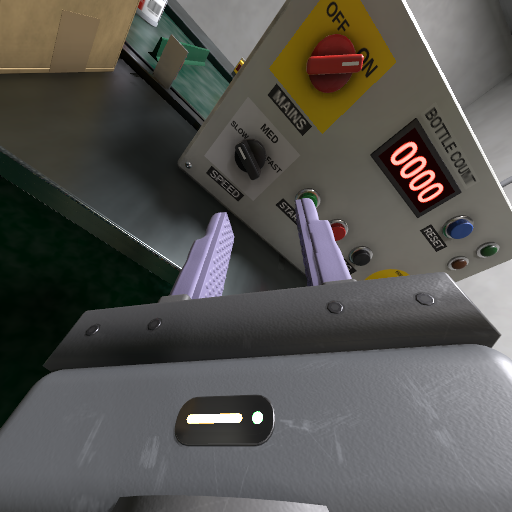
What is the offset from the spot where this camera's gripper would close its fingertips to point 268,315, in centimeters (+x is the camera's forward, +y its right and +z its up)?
(-9.0, -0.1, -3.9)

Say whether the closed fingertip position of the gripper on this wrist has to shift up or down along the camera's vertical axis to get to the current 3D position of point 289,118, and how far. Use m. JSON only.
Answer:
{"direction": "up", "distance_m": 0.111}

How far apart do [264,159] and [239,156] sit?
0.099 feet

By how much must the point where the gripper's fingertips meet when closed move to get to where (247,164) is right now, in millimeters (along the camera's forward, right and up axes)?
(81, -13, 68)

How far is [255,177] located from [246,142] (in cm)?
3.4

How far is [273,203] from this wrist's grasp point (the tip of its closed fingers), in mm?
140

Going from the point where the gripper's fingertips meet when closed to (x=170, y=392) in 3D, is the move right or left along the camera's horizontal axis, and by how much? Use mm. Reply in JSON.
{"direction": "left", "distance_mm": 23}

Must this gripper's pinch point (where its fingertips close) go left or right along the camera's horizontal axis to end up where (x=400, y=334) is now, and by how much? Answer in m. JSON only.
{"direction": "right", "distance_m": 0.027}

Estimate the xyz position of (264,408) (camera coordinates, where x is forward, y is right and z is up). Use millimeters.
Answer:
(43, 2, -28)

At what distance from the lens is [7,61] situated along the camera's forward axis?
0.18 metres

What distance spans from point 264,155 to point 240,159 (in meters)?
0.03

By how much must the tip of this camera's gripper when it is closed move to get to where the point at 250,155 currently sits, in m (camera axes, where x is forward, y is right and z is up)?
(0.079, -0.010, 0.076)

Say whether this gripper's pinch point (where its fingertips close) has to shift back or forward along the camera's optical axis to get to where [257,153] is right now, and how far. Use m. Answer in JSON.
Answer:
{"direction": "forward", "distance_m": 0.090}

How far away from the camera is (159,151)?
27.0 cm

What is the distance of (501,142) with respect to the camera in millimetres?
2696

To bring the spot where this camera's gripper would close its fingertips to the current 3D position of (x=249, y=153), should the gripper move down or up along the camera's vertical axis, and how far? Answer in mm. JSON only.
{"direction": "up", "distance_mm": 77}

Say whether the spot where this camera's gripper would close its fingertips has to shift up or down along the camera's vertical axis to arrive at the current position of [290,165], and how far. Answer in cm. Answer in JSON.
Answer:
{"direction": "up", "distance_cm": 7.5}

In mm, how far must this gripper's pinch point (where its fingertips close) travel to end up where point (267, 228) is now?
157

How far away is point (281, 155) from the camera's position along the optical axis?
0.814 feet

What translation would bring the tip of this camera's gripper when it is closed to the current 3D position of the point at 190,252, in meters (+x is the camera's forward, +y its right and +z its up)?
(-0.033, -0.038, -0.022)
